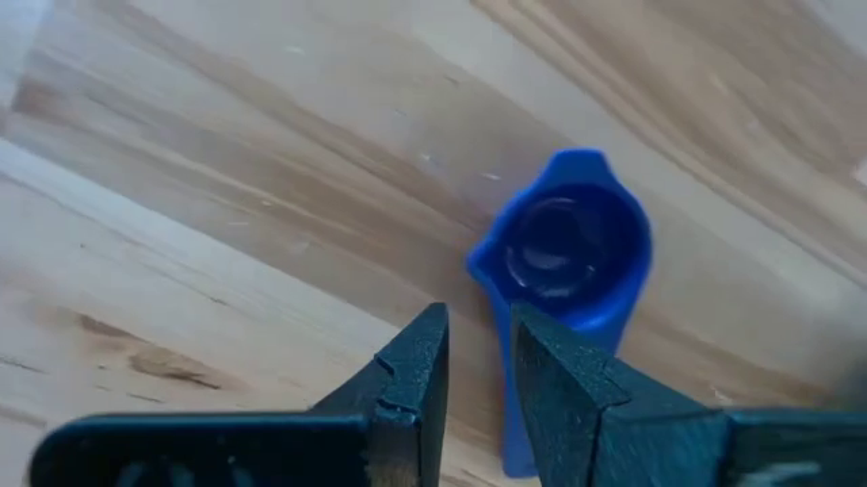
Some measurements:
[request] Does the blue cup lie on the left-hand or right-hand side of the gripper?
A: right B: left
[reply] A
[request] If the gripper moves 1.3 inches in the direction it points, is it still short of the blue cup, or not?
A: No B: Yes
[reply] B
